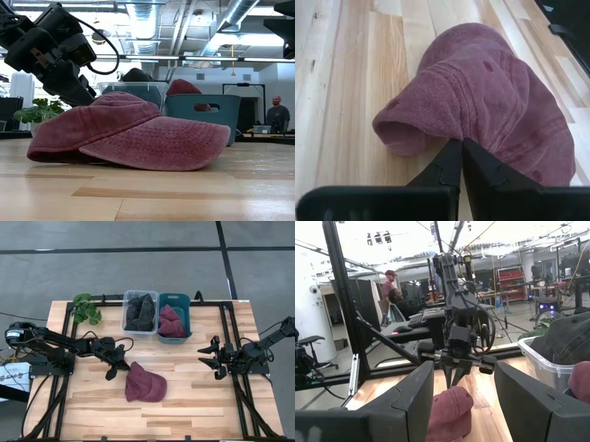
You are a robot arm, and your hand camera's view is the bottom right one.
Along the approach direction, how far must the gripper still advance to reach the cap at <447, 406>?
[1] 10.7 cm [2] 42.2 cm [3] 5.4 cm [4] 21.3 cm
[4] 21.3 cm
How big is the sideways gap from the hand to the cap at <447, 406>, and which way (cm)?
0.6 cm to the left.
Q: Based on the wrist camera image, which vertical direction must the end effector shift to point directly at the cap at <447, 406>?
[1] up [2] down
[2] down
